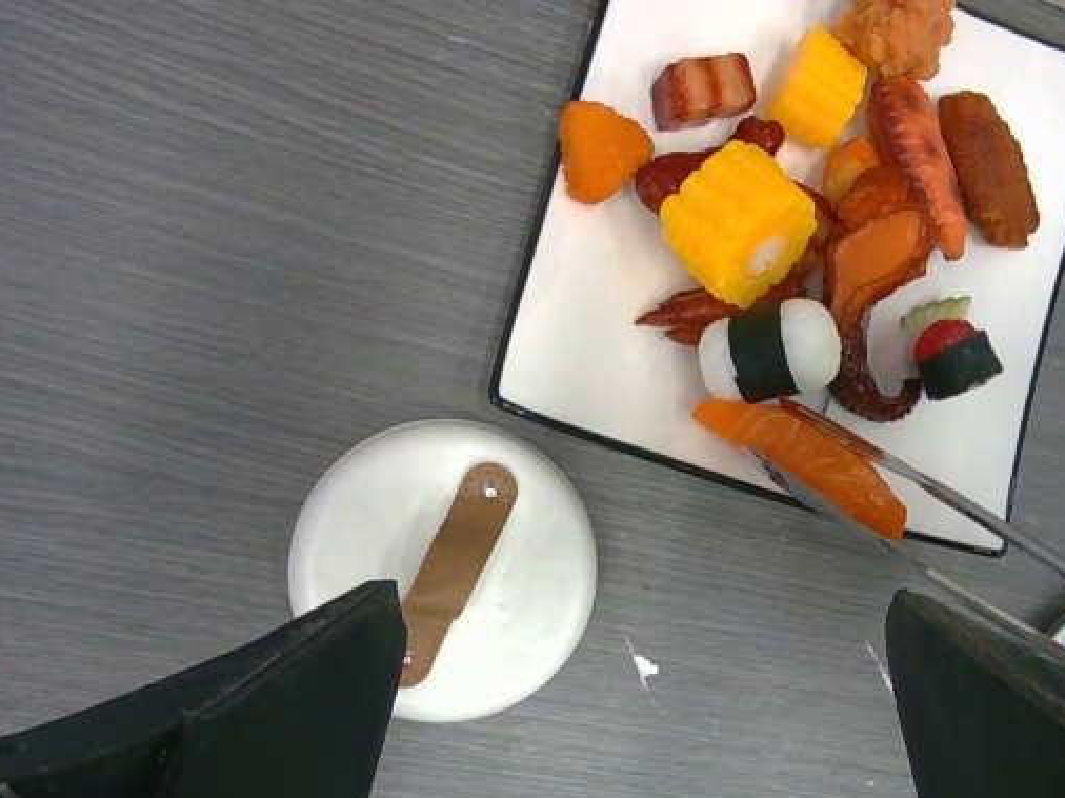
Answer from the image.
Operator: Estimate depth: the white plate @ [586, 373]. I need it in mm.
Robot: 300
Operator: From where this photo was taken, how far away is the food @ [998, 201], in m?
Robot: 0.327
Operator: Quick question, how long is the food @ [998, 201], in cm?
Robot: 6.5
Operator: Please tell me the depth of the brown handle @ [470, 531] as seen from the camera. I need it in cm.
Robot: 27.6
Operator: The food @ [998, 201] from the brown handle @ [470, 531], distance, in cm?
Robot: 24.3
